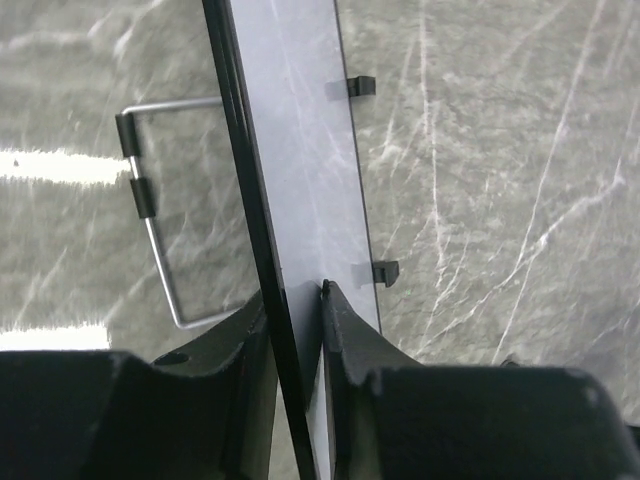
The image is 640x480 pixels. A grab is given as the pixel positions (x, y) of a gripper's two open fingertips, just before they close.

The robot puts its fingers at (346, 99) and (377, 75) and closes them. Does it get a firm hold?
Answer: No

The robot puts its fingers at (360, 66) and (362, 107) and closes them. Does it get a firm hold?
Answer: Yes

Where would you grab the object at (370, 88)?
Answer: [[358, 63], [365, 109]]

